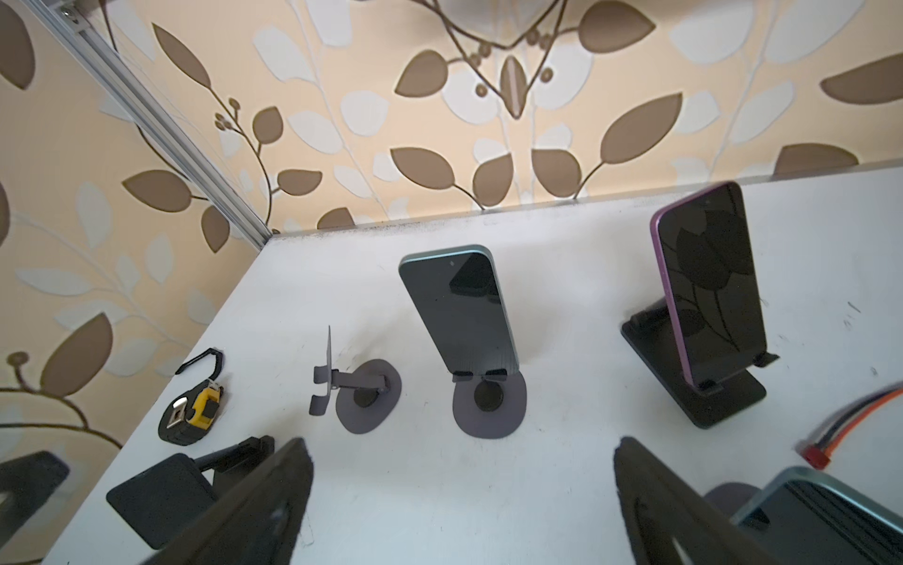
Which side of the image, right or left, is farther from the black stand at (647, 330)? left
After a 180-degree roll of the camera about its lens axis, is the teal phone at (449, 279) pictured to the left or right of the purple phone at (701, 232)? right
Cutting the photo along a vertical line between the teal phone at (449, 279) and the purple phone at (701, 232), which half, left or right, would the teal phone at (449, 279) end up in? left
